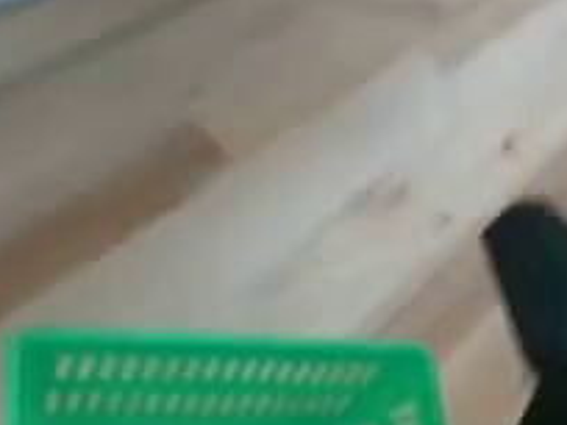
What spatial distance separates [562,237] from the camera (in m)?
0.21

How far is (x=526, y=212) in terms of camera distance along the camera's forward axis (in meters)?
0.23

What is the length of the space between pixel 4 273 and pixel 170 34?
14.9cm

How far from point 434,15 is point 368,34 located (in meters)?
0.06

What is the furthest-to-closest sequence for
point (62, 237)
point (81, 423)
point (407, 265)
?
point (407, 265) > point (62, 237) > point (81, 423)

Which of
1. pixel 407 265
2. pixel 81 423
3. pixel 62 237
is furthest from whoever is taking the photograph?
pixel 407 265

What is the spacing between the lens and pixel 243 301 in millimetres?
389

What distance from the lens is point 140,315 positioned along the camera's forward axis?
368 millimetres

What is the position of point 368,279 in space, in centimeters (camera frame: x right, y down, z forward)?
(4.0, 3.1, 42.0)

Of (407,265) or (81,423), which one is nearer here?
(81,423)

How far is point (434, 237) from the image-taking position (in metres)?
0.45

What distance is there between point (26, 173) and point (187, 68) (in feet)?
0.32

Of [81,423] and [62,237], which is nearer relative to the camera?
[81,423]

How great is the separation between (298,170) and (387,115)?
0.07m

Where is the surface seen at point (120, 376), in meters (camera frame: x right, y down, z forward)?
(-0.054, 0.056, 0.312)

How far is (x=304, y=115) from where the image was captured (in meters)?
0.46

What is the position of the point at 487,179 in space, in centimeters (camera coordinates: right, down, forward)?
(11.1, -1.8, 48.5)

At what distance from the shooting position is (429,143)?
0.48 meters

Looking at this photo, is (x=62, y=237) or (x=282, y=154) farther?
(x=282, y=154)

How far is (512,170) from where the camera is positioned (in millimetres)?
496

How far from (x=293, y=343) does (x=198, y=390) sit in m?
0.04

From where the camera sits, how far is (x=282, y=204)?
42.2 centimetres

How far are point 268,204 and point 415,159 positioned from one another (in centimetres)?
9.4
